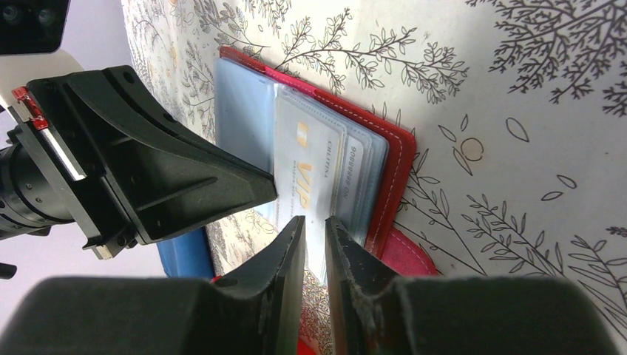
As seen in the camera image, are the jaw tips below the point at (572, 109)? Yes.
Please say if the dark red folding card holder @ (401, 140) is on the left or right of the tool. Hmm, right.
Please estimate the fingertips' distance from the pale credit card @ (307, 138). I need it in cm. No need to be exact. 4 centimeters, roughly.
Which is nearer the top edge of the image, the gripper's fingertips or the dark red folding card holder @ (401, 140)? The dark red folding card holder @ (401, 140) is nearer the top of the image than the gripper's fingertips.
